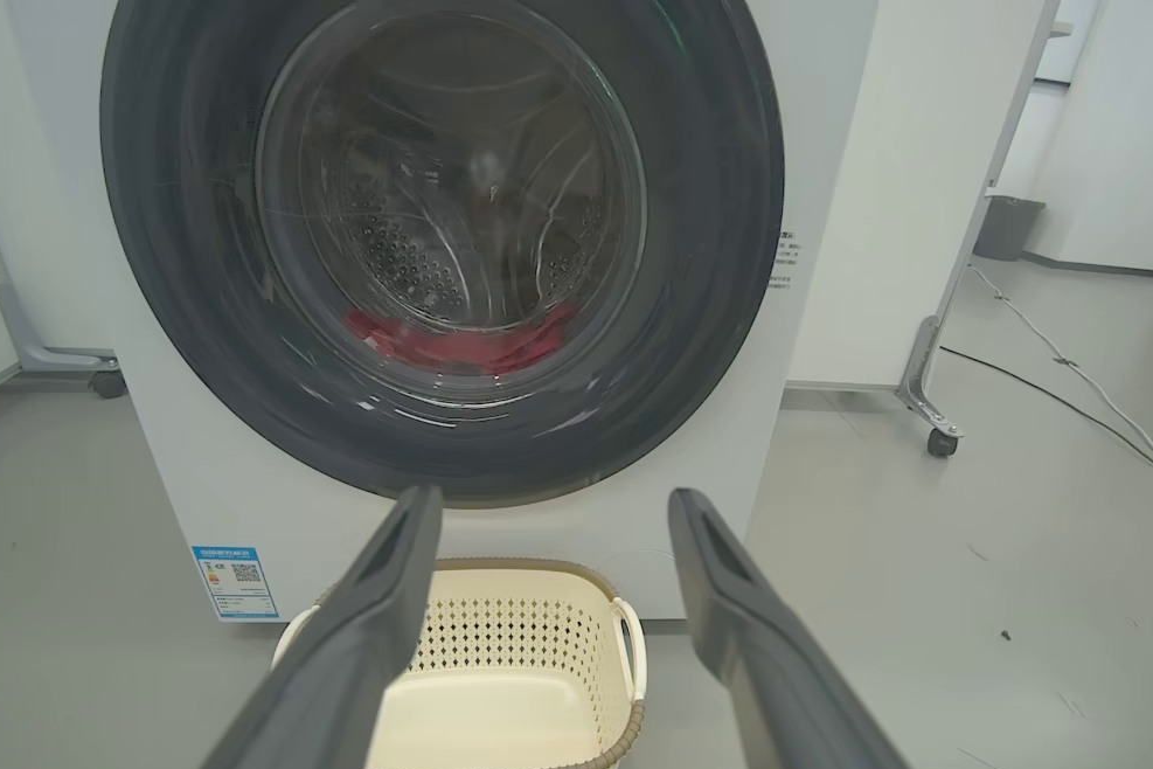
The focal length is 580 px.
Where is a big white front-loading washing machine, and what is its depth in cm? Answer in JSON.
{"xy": [447, 212], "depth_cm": 44.7}
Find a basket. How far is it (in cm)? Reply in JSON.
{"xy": [509, 720], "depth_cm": 51.9}
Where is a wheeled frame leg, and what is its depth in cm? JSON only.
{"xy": [945, 434], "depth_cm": 97.0}
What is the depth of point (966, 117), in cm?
85.2
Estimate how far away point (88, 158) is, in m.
0.37
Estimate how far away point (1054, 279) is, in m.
2.14
